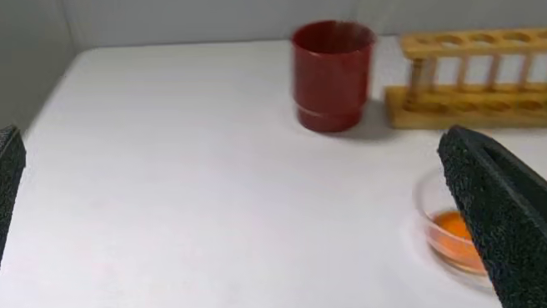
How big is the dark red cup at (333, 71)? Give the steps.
True size: about 11.3 cm
Edges: (333, 21), (333, 131)
Size in pixels = 131 - 21 = 110 px
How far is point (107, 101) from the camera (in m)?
0.641
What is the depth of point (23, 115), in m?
0.885
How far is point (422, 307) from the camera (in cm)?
36.4
